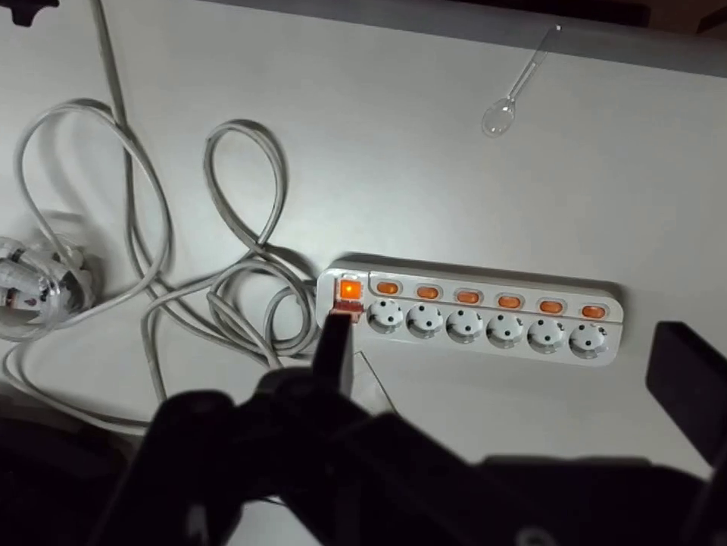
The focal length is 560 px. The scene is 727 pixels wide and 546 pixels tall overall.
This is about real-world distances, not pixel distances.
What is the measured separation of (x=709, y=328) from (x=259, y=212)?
1.642ft

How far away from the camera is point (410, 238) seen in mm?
599

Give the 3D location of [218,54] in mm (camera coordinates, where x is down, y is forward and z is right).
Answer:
(-224, 584, -148)

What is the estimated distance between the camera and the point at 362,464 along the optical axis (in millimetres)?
89

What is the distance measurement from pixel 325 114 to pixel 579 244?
298 mm

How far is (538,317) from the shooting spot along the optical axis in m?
0.559

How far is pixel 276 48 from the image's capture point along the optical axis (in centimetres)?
57.2

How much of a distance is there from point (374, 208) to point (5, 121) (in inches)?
16.60

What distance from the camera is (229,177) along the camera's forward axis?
61.9 centimetres

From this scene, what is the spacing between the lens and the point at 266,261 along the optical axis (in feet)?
2.072

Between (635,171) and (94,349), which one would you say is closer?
(635,171)

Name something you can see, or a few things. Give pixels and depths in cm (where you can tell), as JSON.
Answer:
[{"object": "square main switch", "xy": [351, 290], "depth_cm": 58.9}, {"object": "clear round container", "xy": [10, 287]}]

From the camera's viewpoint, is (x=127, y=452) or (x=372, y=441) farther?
(x=127, y=452)

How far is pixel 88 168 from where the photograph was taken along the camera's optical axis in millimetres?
644

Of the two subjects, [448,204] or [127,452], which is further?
[127,452]

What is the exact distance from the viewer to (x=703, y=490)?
77 millimetres

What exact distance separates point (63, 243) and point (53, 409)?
0.749 feet

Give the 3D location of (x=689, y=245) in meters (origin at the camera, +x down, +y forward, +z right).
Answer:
(-0.028, 0.548, 0.334)
